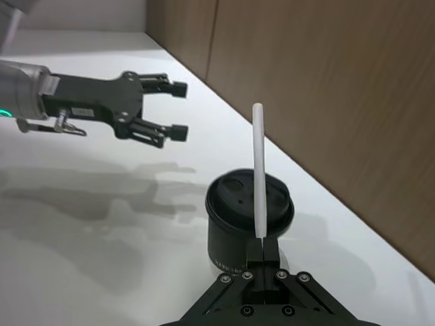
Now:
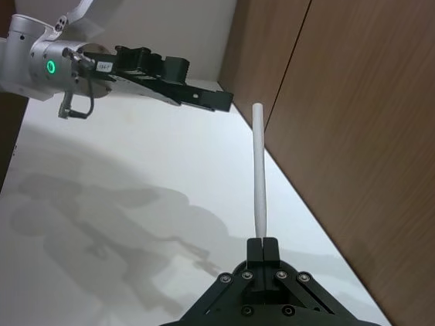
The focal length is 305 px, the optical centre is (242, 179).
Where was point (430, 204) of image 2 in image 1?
[365, 72]
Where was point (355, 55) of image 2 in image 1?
out of view
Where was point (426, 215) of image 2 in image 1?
[362, 85]
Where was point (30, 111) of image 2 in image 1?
out of view
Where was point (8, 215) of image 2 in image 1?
out of view
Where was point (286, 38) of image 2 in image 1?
out of view
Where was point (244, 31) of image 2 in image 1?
out of view
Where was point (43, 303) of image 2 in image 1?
out of view
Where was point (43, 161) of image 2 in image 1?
out of view
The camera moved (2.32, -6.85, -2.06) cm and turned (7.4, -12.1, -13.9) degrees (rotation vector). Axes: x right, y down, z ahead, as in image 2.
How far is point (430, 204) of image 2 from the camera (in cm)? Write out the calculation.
In image 1: (365, 72)
Lens distortion: small
Corrected for the turn = (365, 72) rotated by (-7.4, 12.1, 13.9) degrees = (463, 147)
Parallax in y = 147 − 204 = -57 px
Pixels from centre = 147 − 179 = -32 px
Depth = (focal length × move down − pixels from centre × move ahead) ÷ parallax = (305 × (-6.85) − (-32) × (-2.06)) ÷ (-57) = (-2089.25 − 65.92) ÷ (-57) = -2155.17 ÷ (-57) = 37.8 cm
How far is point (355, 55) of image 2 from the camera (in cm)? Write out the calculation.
In image 1: out of view, so can't triangulate
Depth ≈ 47.3 cm
